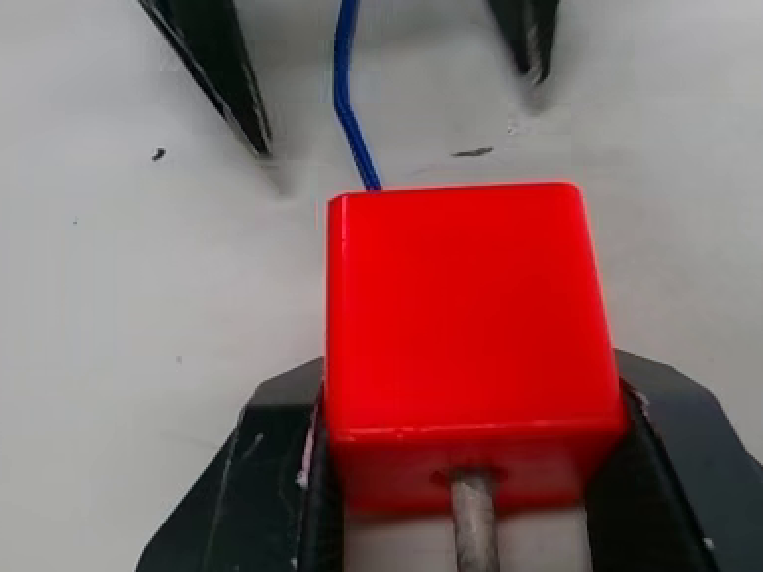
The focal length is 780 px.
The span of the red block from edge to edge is 0.028 m.
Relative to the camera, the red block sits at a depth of 0.079 m.
